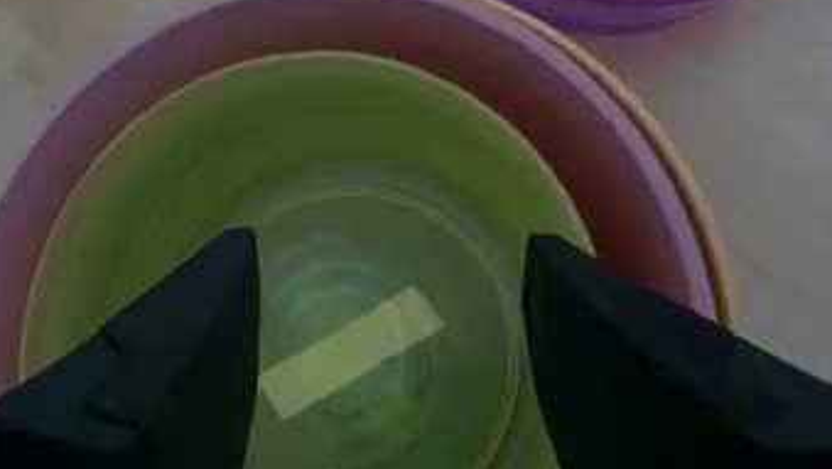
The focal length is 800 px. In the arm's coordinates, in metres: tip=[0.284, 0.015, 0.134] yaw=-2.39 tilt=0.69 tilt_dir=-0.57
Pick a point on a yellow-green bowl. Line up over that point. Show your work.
Yellow-green bowl: pixel (303, 290)
Where the gripper would land: (420, 317)
Offset right in the image: about -0.027 m
Offset up in the image: about 0.006 m
Image right, in the arm's axes = (cos(yaw), sin(yaw)) = (cos(-2.39), sin(-2.39)) = (-0.731, -0.683)
Image up, in the arm's axes = (-sin(yaw), cos(yaw)) = (0.683, -0.731)
Move = offset right * image right + offset up * image up = -0.027 * (-0.731, -0.683) + 0.006 * (0.683, -0.731) = (0.024, 0.014) m
Target = tip + move = (0.284, 0.015) + (0.024, 0.014) = (0.308, 0.029) m
Length of the move = sqrt(0.024^2 + 0.014^2) = 0.028 m
Lined up before moving (within 0.02 m)? 0.028 >= 0.02, so no
